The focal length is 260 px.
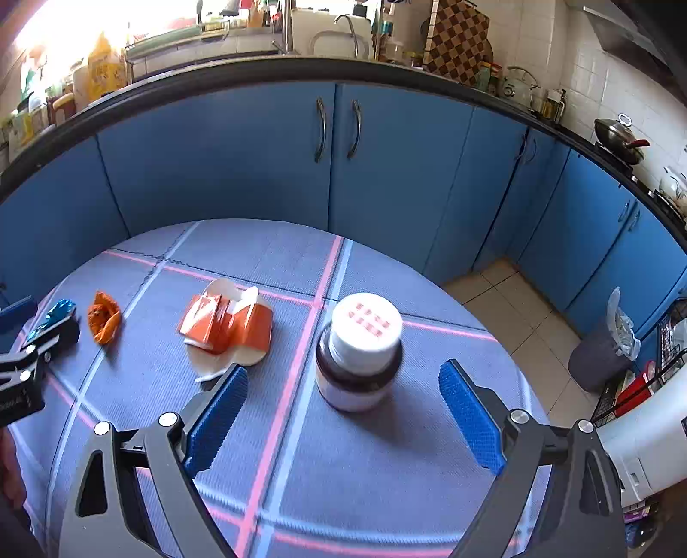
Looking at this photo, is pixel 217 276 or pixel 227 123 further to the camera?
pixel 227 123

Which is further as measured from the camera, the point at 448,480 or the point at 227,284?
the point at 227,284

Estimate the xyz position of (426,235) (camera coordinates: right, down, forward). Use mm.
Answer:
(243, -165, 733)

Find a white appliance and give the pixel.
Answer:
(649, 447)

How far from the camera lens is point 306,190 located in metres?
0.445

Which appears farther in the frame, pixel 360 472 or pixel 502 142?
pixel 502 142

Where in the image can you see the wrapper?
[58,311]

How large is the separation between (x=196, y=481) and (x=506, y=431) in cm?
15.7

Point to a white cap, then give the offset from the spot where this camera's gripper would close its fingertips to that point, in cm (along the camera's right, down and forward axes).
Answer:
(359, 352), offset (0.5, -1.2, -2.5)

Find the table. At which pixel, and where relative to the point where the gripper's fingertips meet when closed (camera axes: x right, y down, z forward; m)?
[387,494], offset (0.023, 0.076, -0.016)

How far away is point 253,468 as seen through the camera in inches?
4.63

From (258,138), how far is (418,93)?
0.315m

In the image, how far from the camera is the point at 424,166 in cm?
53.6

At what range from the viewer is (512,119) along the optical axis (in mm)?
543

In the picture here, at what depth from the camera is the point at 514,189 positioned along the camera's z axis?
31.68 inches

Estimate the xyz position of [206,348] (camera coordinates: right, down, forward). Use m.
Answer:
(-0.085, 0.036, 0.146)

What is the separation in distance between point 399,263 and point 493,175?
716 millimetres

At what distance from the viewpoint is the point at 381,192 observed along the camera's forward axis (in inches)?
21.04

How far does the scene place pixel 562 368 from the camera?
821 millimetres

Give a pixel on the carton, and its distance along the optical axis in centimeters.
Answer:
(228, 329), 15.1 centimeters

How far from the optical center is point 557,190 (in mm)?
829

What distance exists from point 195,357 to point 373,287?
0.144 m

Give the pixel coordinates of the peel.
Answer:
[103, 318]
